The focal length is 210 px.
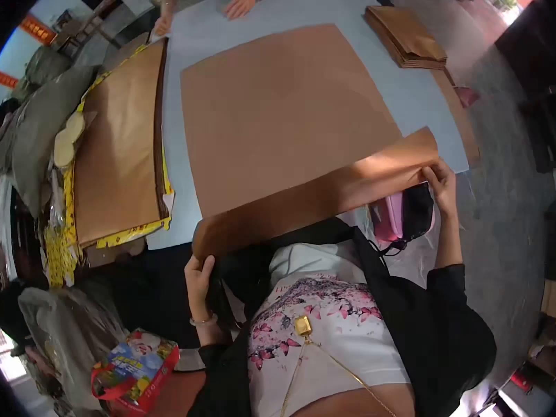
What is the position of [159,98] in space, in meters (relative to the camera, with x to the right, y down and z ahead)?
(-0.357, -0.328, 0.503)

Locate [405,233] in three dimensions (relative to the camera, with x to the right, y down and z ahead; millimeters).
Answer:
(499, 98, 724)

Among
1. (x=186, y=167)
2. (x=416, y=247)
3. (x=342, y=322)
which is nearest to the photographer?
(x=342, y=322)

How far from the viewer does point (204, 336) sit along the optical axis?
39.2 centimetres

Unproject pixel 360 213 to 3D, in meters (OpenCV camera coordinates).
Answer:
(0.383, 0.022, 0.943)

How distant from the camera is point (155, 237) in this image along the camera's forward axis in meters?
0.484

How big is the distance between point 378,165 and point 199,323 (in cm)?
46.4

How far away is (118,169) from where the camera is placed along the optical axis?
50.7 centimetres

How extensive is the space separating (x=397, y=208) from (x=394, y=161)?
1.823 feet

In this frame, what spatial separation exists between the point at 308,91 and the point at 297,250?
371mm

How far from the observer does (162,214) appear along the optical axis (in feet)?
1.561

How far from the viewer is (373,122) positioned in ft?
1.362

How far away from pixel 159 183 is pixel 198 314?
1.076 feet

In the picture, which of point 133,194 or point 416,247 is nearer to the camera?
point 133,194

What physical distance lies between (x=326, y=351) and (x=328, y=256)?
0.258 metres

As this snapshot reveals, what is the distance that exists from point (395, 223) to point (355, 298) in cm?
62.5

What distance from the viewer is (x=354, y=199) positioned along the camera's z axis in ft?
1.186

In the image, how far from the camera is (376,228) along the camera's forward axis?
3.033 ft

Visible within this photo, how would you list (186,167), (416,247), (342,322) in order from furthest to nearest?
(416,247) > (186,167) > (342,322)

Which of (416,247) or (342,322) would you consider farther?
(416,247)

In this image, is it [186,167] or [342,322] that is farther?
[186,167]

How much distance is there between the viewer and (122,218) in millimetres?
503

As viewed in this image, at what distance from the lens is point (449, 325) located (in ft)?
1.019
